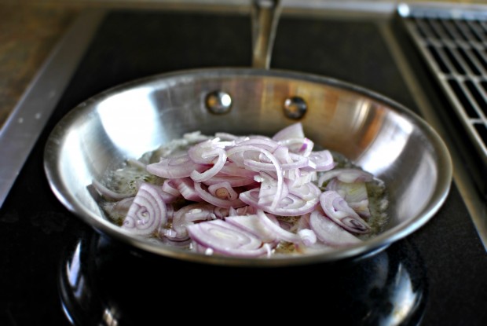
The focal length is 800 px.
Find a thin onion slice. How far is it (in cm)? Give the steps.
Location: (226, 239)
Edges: (188, 228), (267, 250)
Size in the image = √((267 - 188)² + (250 - 228)²) = 82 px
Real size ≈ 4.0 cm
Distance from the camera = focal length × real size / size in the image = 800 × 4.0 / 82 = 39.0 cm
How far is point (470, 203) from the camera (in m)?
0.468
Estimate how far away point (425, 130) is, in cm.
45.9
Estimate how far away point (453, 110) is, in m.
0.549
